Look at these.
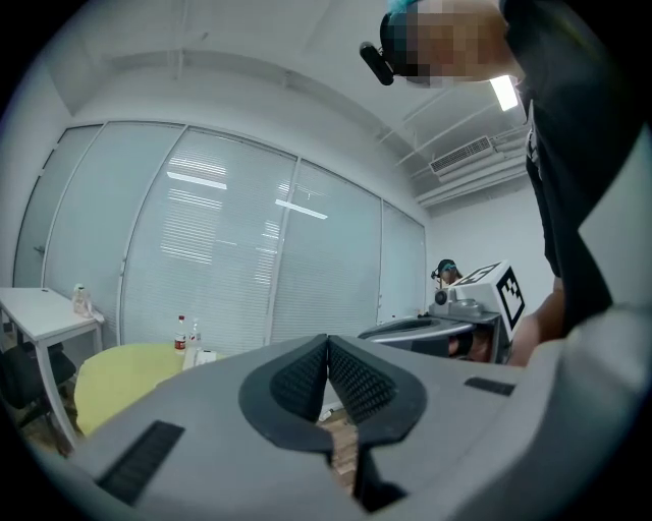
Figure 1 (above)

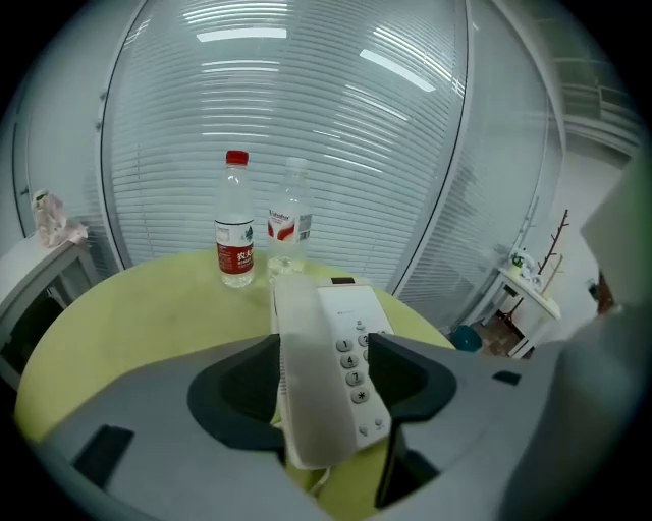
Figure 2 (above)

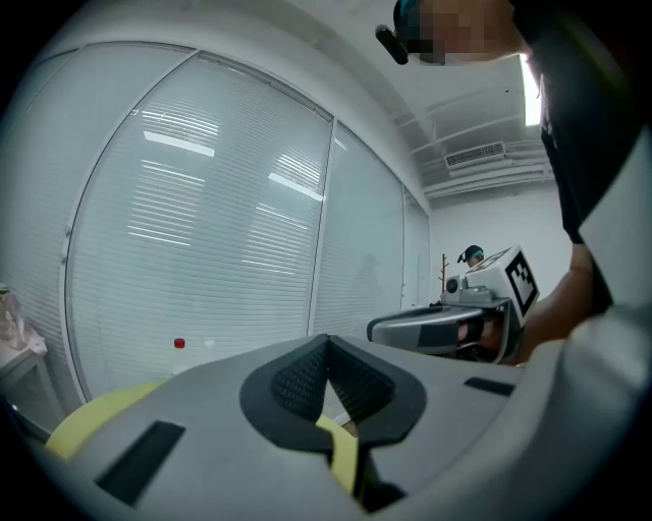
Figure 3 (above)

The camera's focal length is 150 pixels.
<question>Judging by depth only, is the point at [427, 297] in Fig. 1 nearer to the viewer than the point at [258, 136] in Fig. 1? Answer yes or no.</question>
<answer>no</answer>
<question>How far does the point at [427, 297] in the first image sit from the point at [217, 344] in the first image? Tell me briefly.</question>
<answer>Just about 8.5 feet.</answer>
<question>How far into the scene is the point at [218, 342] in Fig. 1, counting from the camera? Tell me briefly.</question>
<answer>I'd say 2.9 feet.</answer>
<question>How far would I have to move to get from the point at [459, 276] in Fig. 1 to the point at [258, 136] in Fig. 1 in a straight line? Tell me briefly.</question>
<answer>My estimate is 8.5 feet.</answer>
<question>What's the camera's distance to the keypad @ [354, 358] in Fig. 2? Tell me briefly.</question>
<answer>Somewhere near 0.5 feet.</answer>
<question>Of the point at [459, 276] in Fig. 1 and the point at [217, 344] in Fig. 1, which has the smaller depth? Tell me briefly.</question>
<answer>The closer one is the point at [217, 344] in Fig. 1.</answer>
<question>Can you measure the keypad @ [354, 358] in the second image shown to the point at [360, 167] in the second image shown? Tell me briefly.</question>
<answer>approx 1.4 feet</answer>
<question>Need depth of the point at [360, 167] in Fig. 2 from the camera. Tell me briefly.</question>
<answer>I'd estimate 1.3 feet.</answer>
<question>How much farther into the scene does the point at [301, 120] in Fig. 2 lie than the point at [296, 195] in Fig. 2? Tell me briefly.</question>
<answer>That's about 0.3 feet.</answer>
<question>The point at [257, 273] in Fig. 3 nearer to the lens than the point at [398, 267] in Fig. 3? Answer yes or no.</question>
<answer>yes</answer>
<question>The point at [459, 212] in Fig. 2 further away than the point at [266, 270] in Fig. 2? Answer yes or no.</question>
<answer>yes</answer>
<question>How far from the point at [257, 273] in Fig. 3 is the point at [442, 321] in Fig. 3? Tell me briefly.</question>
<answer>Straight line: 2.2 feet.</answer>
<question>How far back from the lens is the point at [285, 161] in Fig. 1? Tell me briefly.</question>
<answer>The point at [285, 161] in Fig. 1 sits about 4.2 feet away.</answer>
